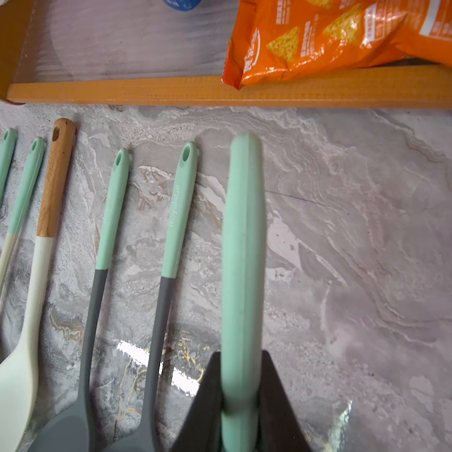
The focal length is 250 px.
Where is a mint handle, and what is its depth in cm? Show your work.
Pixel: (120, 171)
Edges: (101, 269), (124, 149)
Apparent size = sqrt((124 - 101)^2 + (269 - 149)^2) = 122 px
True size: about 10.9 cm
Distance from the camera = focal length * true size / apparent size = 250 * 10.9 / 122 = 22.3 cm
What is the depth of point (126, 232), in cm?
24.6
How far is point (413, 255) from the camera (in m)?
0.15
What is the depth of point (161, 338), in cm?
20.3
